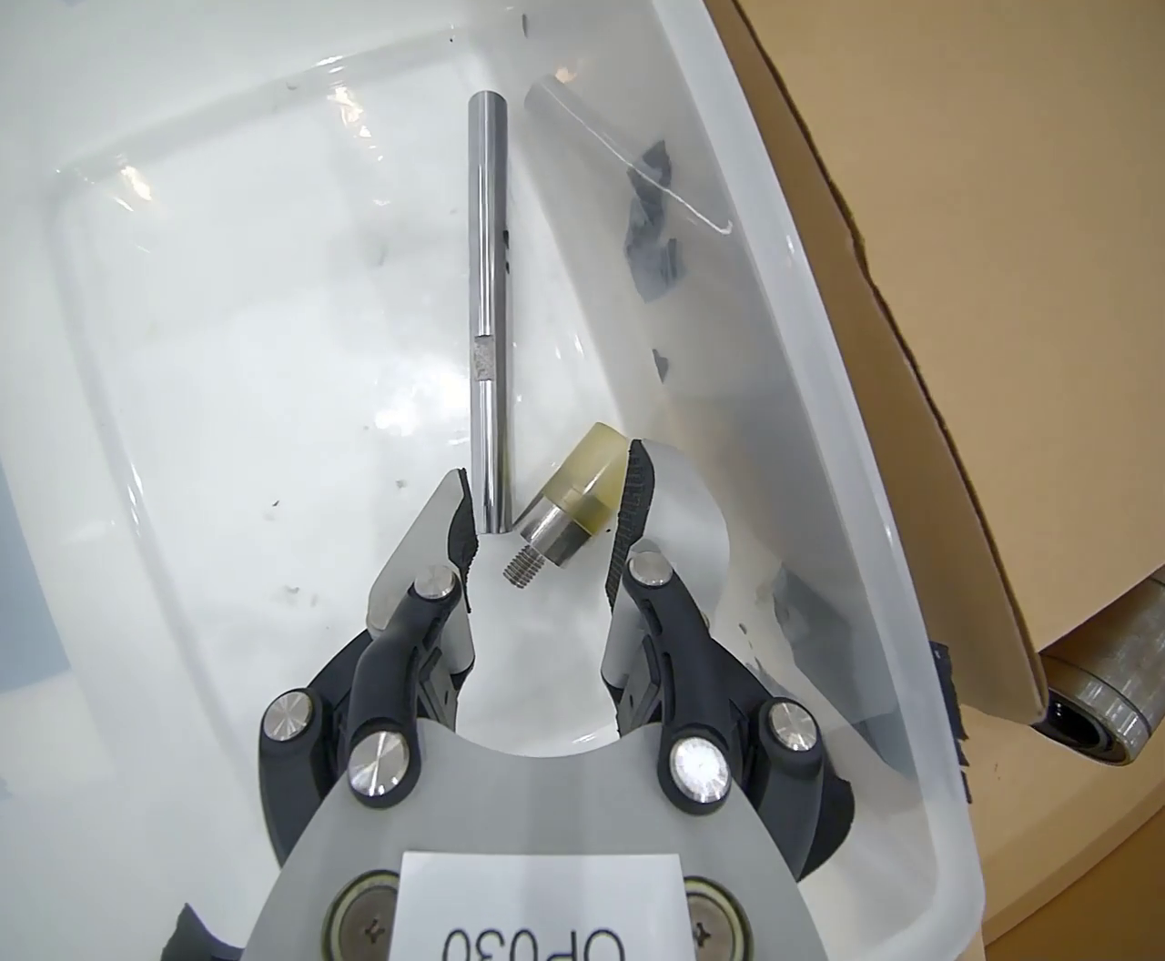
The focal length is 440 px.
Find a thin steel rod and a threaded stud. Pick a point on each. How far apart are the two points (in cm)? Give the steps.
Thin steel rod: pixel (488, 300), depth ≈ 14.6 cm
Threaded stud: pixel (584, 501), depth ≈ 14.0 cm
Offset across the image ≈ 7.4 cm
Depth offset = 14.6 - 14.0 = 0.6 cm
Distance = sqrt(offset across the image^2 + depth offset^2) = sqrt(7.4^2 + 0.6^2) = 7.4 cm
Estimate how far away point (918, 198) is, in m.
0.117
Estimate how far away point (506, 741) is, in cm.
16.1
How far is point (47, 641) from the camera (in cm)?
15.4
